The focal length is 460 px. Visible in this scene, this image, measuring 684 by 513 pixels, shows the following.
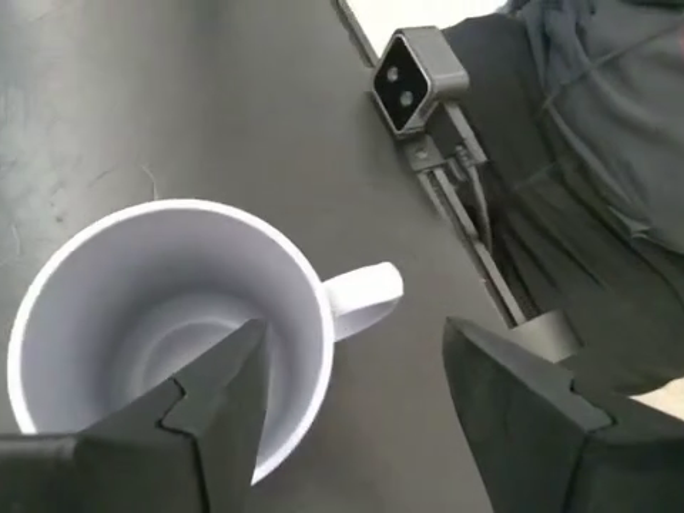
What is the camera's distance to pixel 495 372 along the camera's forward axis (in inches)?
3.24

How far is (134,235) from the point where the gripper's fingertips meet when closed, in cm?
8.3

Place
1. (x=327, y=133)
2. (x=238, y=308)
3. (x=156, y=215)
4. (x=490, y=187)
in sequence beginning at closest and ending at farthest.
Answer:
1. (x=156, y=215)
2. (x=238, y=308)
3. (x=327, y=133)
4. (x=490, y=187)

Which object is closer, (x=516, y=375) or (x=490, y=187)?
(x=516, y=375)

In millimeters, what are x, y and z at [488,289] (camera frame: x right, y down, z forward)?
(78, 18, 252)

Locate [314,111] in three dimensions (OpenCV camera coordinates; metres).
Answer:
(-0.017, -0.086, 0.274)

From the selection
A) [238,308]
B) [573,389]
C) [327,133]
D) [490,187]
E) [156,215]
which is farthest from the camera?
[490,187]

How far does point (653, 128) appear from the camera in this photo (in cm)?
50.3

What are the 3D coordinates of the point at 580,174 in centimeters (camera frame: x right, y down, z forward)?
(29.4, -10.1, 58.5)

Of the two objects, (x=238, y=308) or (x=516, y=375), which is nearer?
(x=516, y=375)

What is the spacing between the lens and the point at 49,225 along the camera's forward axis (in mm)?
216

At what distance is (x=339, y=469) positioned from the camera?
0.661 ft

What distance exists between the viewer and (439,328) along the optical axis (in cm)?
23.6

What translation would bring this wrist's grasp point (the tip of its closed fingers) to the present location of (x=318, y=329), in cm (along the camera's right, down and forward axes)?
(-1.1, 0.1, 2.5)

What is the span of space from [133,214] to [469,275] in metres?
0.18

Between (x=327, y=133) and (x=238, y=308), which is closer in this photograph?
(x=238, y=308)

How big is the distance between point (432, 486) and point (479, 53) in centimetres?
58.3

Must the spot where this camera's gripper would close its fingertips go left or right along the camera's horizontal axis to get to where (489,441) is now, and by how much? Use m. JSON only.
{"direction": "right", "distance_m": 0.023}

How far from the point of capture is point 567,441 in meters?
0.06

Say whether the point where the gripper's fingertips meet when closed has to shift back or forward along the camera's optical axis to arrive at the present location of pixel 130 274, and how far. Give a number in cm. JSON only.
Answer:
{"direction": "forward", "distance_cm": 5.2}

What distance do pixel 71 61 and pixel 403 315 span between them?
23.3 cm

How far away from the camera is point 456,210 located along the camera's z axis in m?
0.27

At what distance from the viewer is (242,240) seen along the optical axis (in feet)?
0.50

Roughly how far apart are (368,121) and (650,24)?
39.9 centimetres

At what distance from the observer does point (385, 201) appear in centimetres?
25.9

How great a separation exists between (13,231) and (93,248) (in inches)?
4.44

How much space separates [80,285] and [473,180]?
199 millimetres
